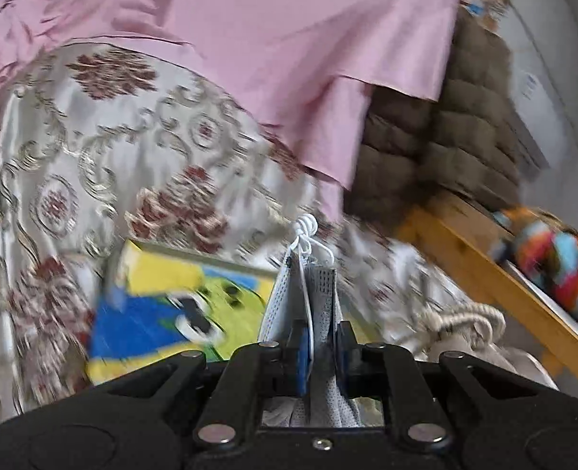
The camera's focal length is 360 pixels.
nearer the camera? pixel [172, 157] or pixel [398, 107]
Answer:
pixel [172, 157]
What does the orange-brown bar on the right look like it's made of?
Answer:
Wood
What's the depth to pixel [447, 104]? Give it in millimetres. Just the number.
Answer:
732
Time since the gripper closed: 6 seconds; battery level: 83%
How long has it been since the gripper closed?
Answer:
6 seconds
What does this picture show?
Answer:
It shows a black gripper holding a folded grey item with white cords among patterned and pink fabrics.
Now determine: pixel [271, 273] or the grey face mask at [313, 297], which is farther from the camera?
Answer:
pixel [271, 273]
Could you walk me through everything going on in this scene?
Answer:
A black gripper at the bottom holds a folded, pale grey item with white cords, in front of a flat yellow, blue and green object. Behind it are a light fabric with a dark red floral pattern and a pink cloth draped across the top. On the right there is a brown quilted item, a wooden bar and something multicoloured.
